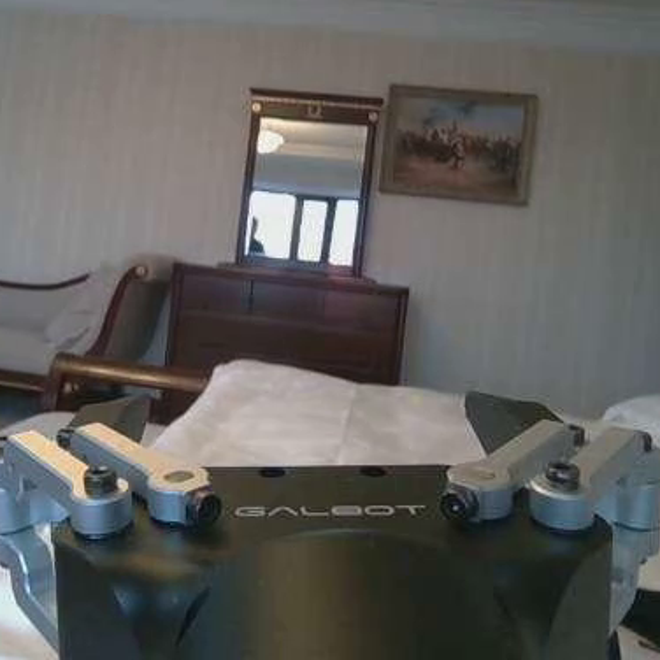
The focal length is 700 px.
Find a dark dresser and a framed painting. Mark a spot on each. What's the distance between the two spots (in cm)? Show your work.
Dark dresser: at (329, 325), depth ≈ 332.0 cm
Framed painting: at (457, 143), depth ≈ 373.8 cm
Gap across the image ≈ 118.6 cm
Depth gap = 373.8 − 332.0 = 41.8 cm
Distance = √(gap across the image² + depth gap²) = √(118.6² + 41.8²) = 125.8 cm
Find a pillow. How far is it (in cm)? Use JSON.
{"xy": [71, 330], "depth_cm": 335.8}
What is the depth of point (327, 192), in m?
3.785
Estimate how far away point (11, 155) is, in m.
3.988
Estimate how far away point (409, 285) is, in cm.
373.7
